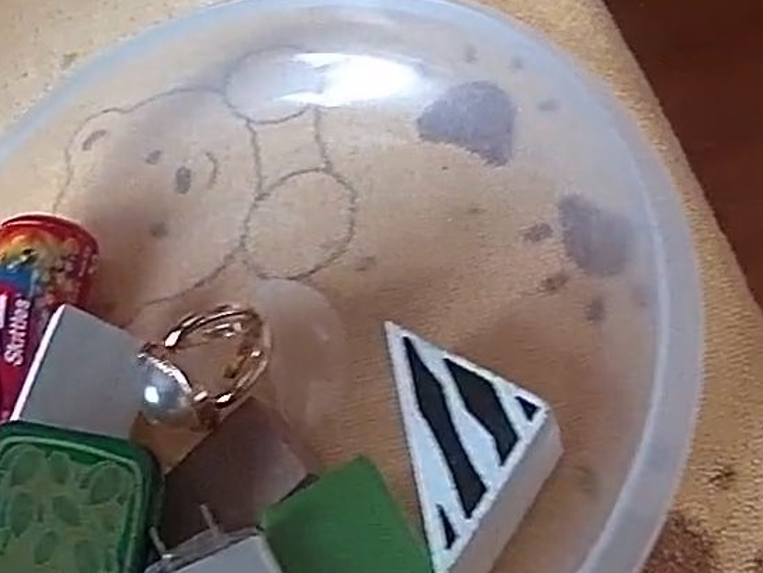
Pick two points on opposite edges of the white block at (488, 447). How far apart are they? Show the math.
Actual size ~ 3.1 cm
Edge pixels: (411, 464), (559, 433)
Apparent size = sqrt((559 - 411)**2 + (464 - 433)**2) = 151 px
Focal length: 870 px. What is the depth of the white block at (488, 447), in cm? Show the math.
Distance from the camera = focal length * actual size / apparent size = 870 * 3.1 / 151 = 17.9 cm
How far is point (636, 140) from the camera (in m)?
0.184
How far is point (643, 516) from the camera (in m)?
0.152
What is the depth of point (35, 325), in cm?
22.8
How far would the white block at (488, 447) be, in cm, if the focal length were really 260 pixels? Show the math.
Distance from the camera = focal length * actual size / apparent size = 260 * 3.1 / 151 = 5.3 cm
